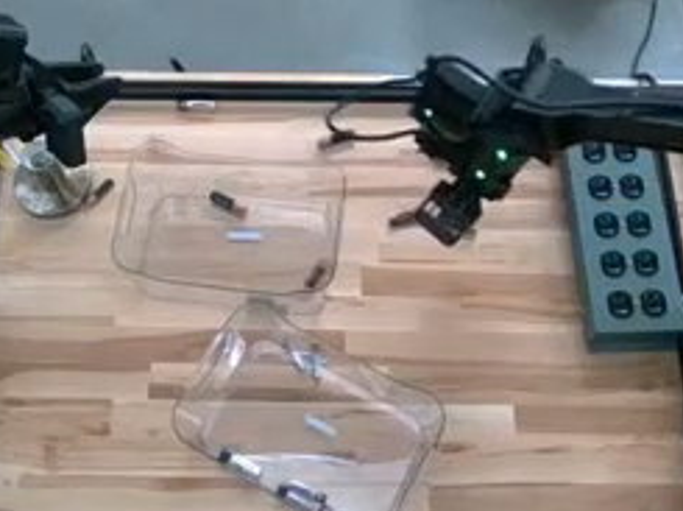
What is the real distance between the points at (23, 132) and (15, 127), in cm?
1.4
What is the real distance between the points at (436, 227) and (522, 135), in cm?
17.2
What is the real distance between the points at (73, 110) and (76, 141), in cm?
2.6
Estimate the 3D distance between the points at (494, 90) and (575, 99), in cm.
9.2
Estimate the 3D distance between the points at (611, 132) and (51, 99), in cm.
47.9
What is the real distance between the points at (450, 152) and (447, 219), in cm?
7.2
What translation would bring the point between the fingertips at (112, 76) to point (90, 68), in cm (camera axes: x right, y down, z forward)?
-2.1, -0.8, -0.1
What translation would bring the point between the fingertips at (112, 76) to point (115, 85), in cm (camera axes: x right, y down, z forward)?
0.7, 1.1, -2.0
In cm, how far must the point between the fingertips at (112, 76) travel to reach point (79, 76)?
3.1
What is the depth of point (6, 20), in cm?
74.6
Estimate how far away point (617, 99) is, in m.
0.764
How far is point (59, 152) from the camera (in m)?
0.743
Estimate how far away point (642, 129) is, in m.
0.745
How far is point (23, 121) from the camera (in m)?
0.775
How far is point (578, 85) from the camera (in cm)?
78.8
